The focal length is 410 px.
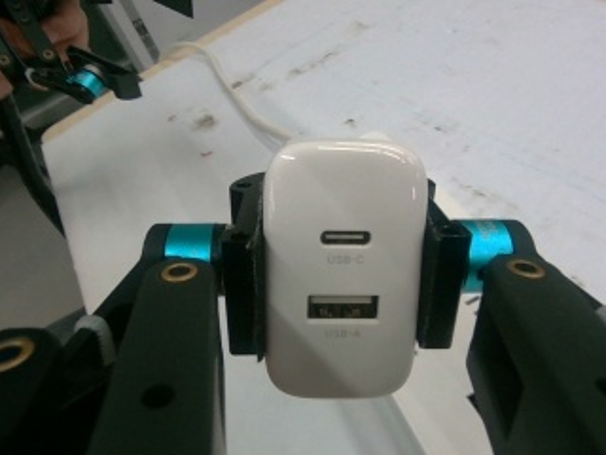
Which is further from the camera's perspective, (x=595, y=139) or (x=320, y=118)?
(x=320, y=118)

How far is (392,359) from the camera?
95 mm

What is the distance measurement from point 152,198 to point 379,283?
1.055 ft

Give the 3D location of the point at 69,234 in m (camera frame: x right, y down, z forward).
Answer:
(-0.216, 0.006, 0.375)

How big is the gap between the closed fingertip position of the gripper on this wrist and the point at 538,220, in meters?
0.189

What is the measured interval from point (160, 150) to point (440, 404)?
35.4 centimetres

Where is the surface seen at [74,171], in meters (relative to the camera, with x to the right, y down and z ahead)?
(-0.249, -0.061, 0.443)

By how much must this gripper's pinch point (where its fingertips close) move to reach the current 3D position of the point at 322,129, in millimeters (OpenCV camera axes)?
(11, -92, 250)

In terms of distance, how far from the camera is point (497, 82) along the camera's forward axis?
33.6 centimetres

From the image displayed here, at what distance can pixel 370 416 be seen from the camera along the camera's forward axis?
0.204 meters

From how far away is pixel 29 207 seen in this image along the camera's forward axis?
72.24 inches

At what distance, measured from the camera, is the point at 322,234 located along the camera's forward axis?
90 millimetres

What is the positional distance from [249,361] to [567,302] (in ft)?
0.656

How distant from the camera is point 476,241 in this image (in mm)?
91

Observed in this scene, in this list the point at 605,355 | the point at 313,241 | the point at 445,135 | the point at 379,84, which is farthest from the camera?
the point at 379,84

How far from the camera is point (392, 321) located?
9.4 cm

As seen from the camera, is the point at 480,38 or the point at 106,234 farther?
the point at 480,38

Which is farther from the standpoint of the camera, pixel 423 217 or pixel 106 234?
pixel 106 234

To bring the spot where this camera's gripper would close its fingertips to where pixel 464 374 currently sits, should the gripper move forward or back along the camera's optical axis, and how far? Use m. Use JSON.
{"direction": "forward", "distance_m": 0.064}

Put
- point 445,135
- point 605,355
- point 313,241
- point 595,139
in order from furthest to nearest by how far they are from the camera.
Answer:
point 445,135 > point 595,139 > point 313,241 > point 605,355

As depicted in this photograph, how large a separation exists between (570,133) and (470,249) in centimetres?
25.0

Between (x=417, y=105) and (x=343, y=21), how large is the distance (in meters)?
0.201

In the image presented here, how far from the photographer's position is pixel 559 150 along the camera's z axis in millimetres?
275

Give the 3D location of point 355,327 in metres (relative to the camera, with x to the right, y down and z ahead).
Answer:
(0.012, 0.023, 0.094)

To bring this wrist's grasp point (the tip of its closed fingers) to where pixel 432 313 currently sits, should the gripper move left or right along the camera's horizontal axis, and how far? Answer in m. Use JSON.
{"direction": "right", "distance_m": 0.022}

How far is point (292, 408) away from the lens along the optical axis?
0.712ft
